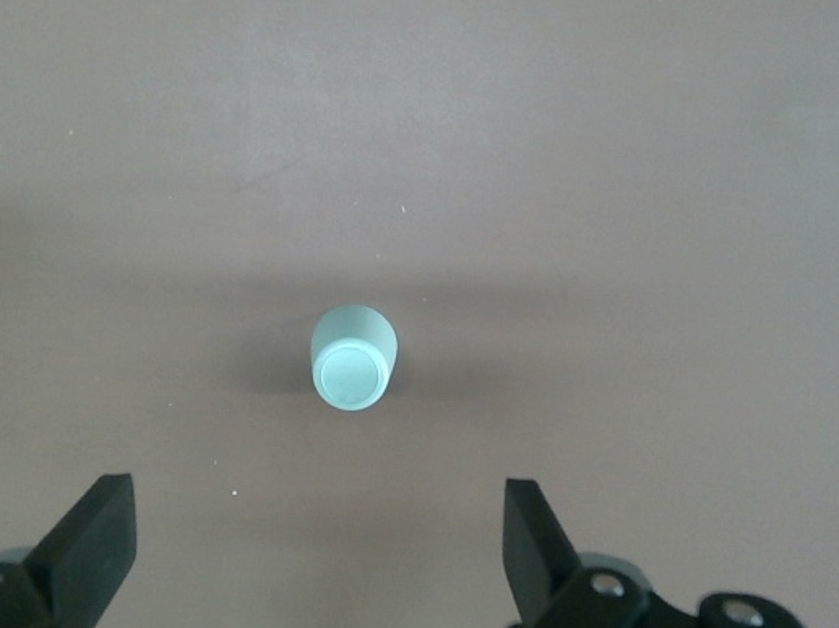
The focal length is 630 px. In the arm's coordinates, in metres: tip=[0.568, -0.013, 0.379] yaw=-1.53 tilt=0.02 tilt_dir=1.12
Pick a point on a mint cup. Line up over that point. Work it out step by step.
Mint cup: pixel (352, 357)
Spot straight below the gripper: (357, 286)
Gap right in the image ≈ -0.003 m
Gap up in the image ≈ -0.042 m
Image right, in the arm's axes = (cos(yaw), sin(yaw)) = (cos(-1.53), sin(-1.53)) = (0.041, -0.999)
Image up, in the arm's axes = (-sin(yaw), cos(yaw)) = (0.999, 0.041)
Move = gap right × image right + gap up × image up = -0.003 × (0.041, -0.999) + (-0.042) × (0.999, 0.041) = (-0.042, 0.001) m
New position = tip + move = (0.568, -0.013) + (-0.042, 0.001) = (0.526, -0.012) m
Distance to move = √((-0.042)² + 0.001²) = 0.042 m
Lined up to begin with (within 0.02 m)? 0.042 ≥ 0.02, so no
